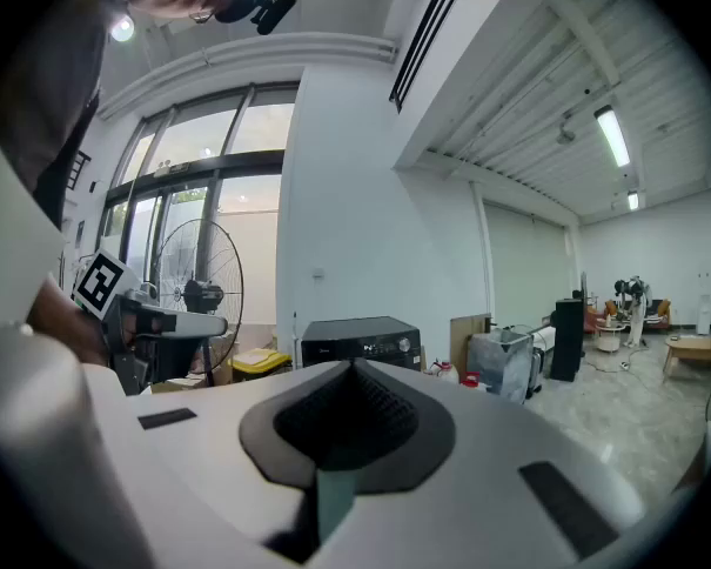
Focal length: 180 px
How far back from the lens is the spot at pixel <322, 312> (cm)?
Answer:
158.5 cm
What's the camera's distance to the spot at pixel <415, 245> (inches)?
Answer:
70.2 in
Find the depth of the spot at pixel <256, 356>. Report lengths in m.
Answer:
1.286 m
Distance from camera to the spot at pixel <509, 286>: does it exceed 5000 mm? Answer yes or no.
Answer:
no
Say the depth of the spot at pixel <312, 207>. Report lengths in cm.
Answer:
160.5 cm
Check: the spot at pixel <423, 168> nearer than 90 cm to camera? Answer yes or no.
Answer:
no
